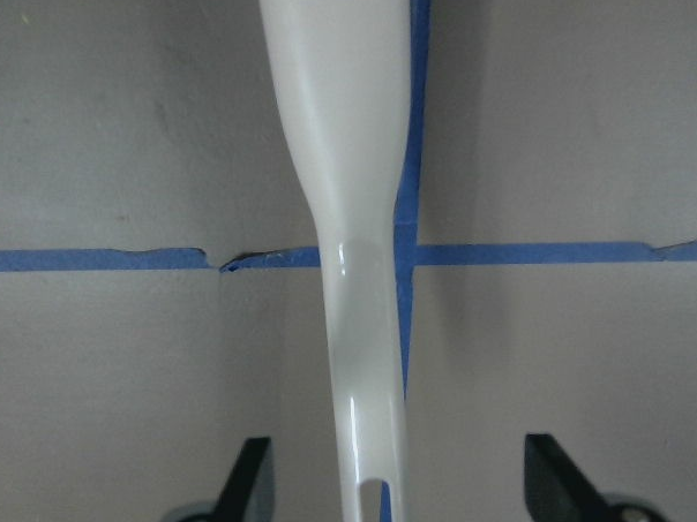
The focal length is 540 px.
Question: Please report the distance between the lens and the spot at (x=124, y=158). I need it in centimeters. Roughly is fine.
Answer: Close to 21 cm.

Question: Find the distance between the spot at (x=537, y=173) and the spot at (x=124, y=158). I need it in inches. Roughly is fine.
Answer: Best guess: 6 in.

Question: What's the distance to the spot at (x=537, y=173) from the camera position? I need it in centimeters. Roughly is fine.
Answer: Its depth is about 21 cm.

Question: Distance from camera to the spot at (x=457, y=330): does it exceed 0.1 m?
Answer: Yes

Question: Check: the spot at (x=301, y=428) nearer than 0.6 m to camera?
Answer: Yes

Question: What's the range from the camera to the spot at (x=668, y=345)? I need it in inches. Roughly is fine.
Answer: 10 in or so.

